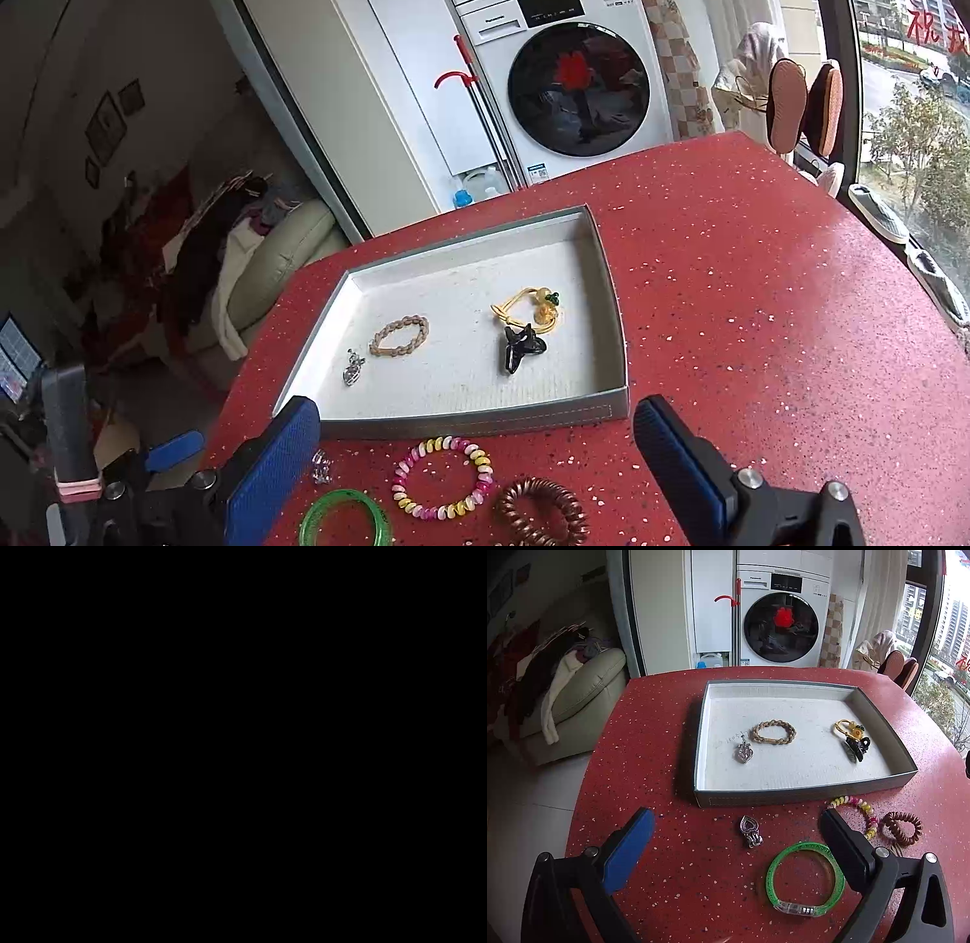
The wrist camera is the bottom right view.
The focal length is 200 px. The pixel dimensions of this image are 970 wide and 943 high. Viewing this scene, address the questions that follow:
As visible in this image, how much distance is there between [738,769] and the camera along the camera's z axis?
0.771ft

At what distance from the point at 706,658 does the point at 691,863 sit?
1318 millimetres

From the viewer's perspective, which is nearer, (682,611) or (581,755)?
(682,611)

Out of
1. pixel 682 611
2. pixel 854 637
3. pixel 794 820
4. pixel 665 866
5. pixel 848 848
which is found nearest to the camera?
pixel 848 848

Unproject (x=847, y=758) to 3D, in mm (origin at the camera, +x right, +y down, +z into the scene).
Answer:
(163, 16, 240)

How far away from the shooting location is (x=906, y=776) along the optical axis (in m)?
0.18

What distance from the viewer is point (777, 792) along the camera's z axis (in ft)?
0.59

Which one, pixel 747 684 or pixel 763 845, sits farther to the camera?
pixel 747 684

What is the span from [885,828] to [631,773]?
32.9cm

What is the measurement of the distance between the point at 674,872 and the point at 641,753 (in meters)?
0.17

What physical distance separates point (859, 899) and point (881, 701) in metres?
0.42

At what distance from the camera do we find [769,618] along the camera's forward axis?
1033 millimetres

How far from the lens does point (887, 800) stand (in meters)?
0.19

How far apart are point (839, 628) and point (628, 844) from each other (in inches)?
62.77

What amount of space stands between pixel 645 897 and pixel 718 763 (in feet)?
0.57

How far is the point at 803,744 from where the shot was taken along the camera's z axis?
259 mm

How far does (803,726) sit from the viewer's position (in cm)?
28.7

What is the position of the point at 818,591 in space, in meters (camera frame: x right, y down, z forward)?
(0.547, -0.981, 0.874)

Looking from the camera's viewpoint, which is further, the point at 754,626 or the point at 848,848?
the point at 754,626

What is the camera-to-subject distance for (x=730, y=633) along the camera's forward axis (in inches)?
45.46

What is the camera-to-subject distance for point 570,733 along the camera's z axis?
0.76 m

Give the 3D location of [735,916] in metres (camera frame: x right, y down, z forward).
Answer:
(0.005, 0.146, 0.126)

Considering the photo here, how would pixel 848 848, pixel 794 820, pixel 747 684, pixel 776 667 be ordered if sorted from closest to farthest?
pixel 848 848
pixel 794 820
pixel 747 684
pixel 776 667
